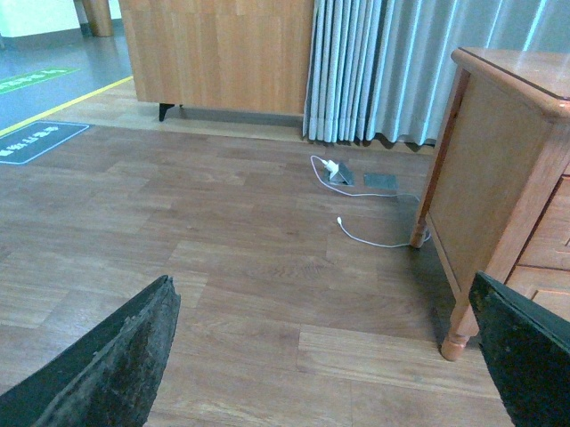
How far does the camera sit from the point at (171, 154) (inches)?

59.3 inches or so.

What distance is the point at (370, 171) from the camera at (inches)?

Looks like 57.6 inches.

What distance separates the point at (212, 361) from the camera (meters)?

Looks like 0.702 meters.

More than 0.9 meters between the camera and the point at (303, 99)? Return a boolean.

True

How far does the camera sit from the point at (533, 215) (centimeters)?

It's roughly 49.5 centimeters from the lens.

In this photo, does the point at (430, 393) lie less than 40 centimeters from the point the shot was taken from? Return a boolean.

False

